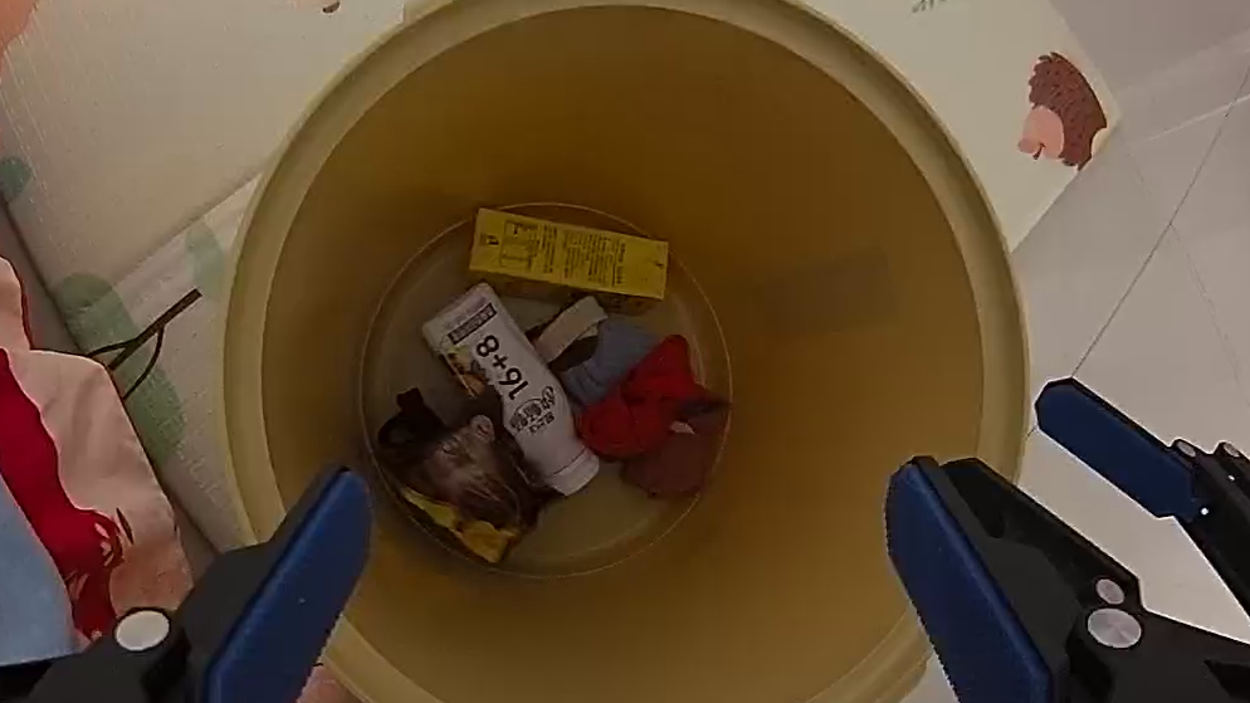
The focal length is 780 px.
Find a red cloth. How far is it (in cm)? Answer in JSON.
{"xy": [628, 425], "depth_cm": 46.0}
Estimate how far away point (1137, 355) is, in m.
0.661
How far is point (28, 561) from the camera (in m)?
0.174
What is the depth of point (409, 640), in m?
0.239
